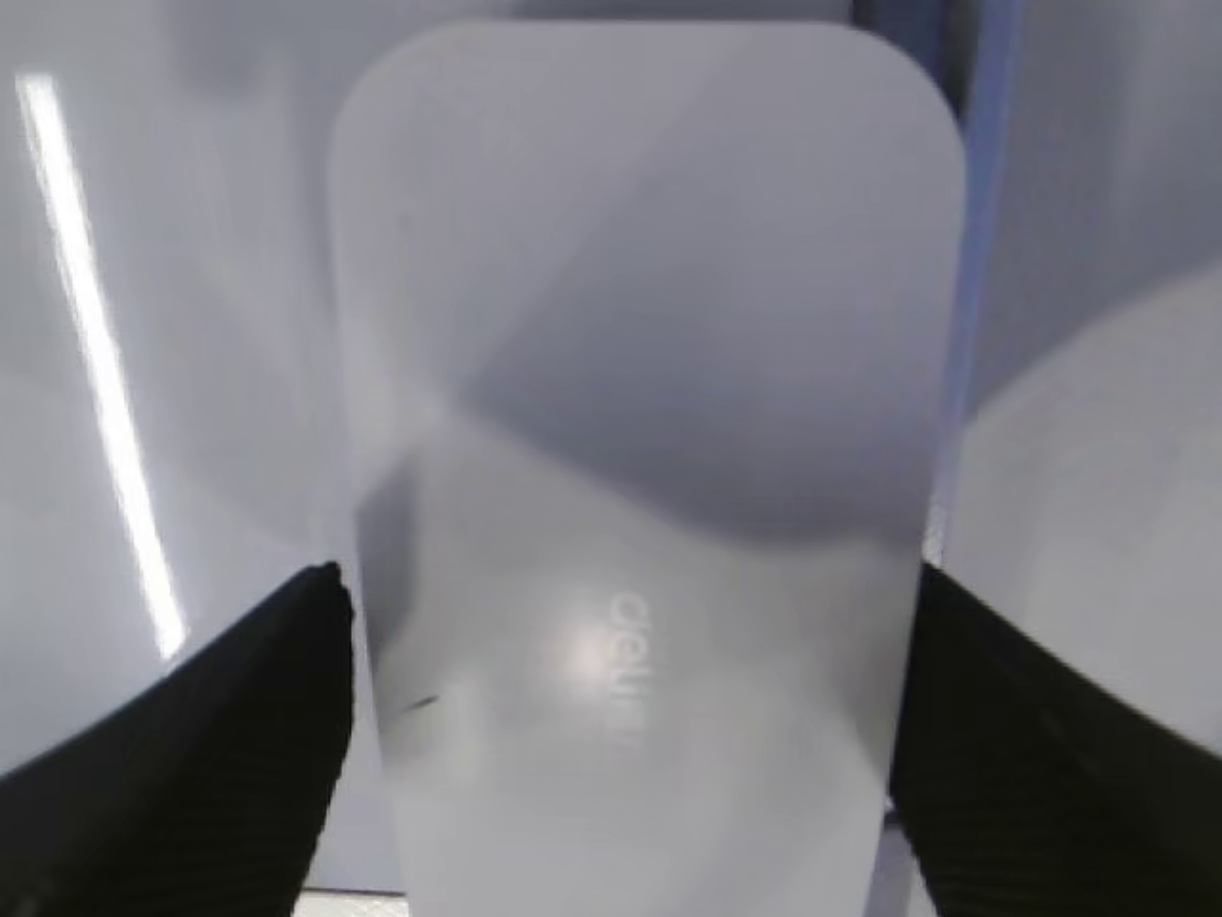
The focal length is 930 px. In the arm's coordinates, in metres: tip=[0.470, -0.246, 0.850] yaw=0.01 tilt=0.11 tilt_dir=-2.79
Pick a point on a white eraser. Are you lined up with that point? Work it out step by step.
White eraser: at (640, 476)
Where the gripper would land: (606, 620)
Offset right in the image ≈ 0.004 m
Offset up in the image ≈ 0.028 m
Image right, in the arm's axes = (cos(yaw), sin(yaw)) = (cos(0.01), sin(0.01)) = (1.000, 0.010)
Image up, in the arm's axes = (-sin(yaw), cos(yaw)) = (-0.010, 1.000)
Move = offset right × image right + offset up × image up = 0.004 × (1.000, 0.010) + 0.028 × (-0.010, 1.000) = (0.004, 0.028) m
Goal = tip + move = (0.470, -0.246) + (0.004, 0.028) = (0.474, -0.218) m
Length of the move = √(0.004² + 0.028²) = 0.028 m
Lined up (within 0.02 m)? 0.028 ≥ 0.02, so no
